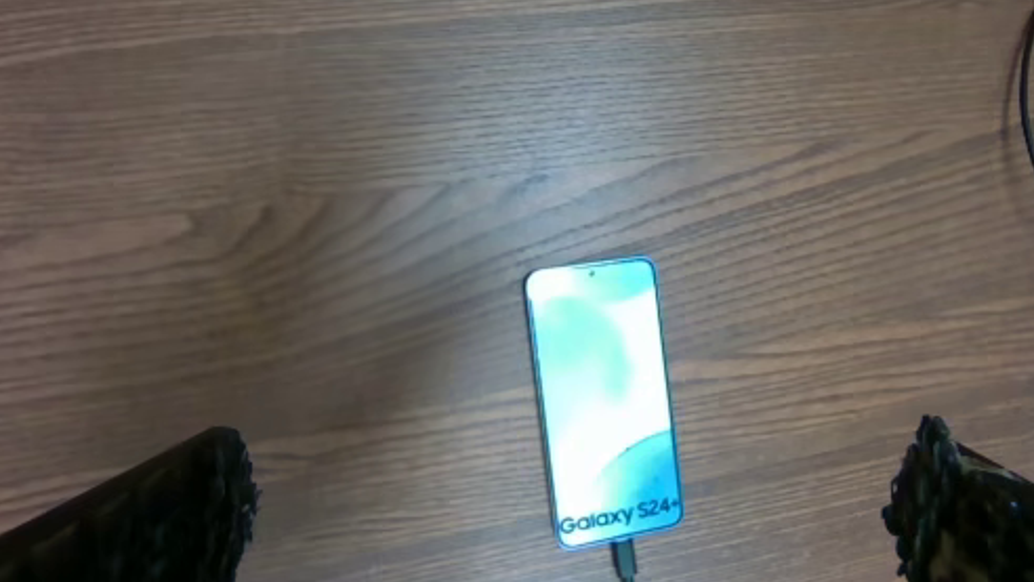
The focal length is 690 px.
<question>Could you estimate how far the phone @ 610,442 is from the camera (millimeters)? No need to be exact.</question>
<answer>About 390 mm.</answer>
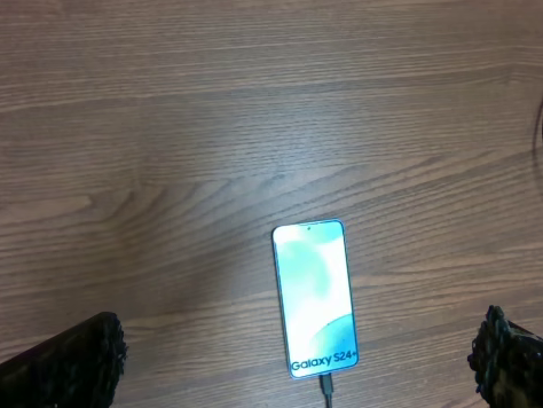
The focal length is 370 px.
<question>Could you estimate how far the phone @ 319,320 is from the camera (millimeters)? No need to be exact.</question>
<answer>About 390 mm.</answer>
